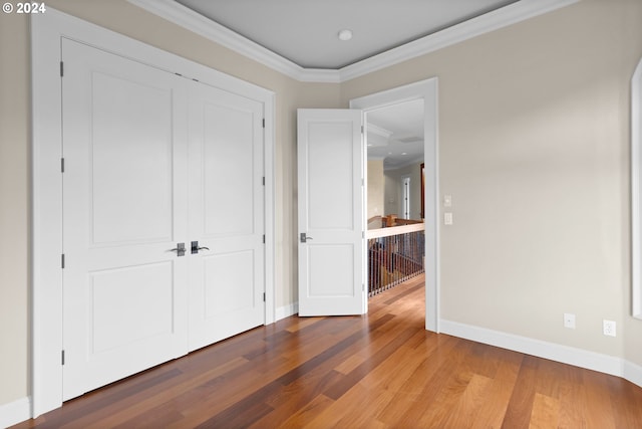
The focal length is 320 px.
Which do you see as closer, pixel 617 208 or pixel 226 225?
pixel 617 208

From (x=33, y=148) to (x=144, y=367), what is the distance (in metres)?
1.71

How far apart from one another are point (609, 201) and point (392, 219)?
18.6ft

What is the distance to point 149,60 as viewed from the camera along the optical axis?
2504 millimetres

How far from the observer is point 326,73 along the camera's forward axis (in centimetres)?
384

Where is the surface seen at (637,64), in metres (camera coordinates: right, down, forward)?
(2.17, -1.02, 2.21)

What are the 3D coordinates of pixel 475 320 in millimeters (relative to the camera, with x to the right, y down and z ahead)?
(1432, 982, 2973)

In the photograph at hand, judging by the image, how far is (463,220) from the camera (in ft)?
9.89

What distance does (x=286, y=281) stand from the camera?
3709 millimetres

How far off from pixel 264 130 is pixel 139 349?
227 cm

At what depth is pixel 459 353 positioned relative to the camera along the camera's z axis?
8.97 feet

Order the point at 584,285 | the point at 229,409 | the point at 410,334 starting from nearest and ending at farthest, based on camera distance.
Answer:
1. the point at 229,409
2. the point at 584,285
3. the point at 410,334

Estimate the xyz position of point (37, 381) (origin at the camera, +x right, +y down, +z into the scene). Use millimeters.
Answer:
(-1732, 1018, 1967)

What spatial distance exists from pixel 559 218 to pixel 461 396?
1.57 meters

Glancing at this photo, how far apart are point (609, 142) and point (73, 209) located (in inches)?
148

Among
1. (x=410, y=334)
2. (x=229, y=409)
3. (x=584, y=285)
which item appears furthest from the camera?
(x=410, y=334)

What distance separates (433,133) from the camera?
316 cm

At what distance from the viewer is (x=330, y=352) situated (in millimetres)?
2766

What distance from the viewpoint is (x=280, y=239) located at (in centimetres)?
360

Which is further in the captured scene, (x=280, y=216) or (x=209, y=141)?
(x=280, y=216)

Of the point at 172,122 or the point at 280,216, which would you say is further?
the point at 280,216

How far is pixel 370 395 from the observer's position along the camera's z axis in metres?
2.12

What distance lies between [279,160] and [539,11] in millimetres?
2637
